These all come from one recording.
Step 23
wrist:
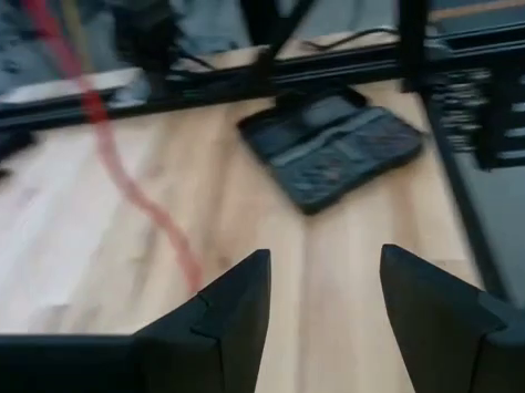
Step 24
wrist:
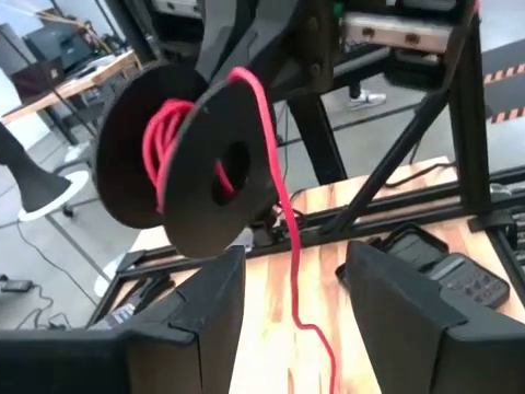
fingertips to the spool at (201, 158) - 1.8 inches.
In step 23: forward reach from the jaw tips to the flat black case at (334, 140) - 11.8 inches.
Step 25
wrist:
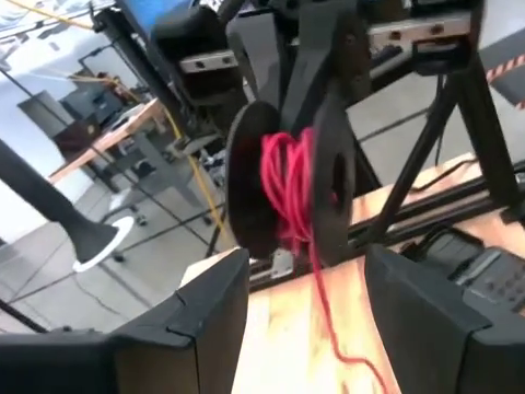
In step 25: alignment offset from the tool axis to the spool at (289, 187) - Left by 0.3 inches, then up by 0.6 inches.
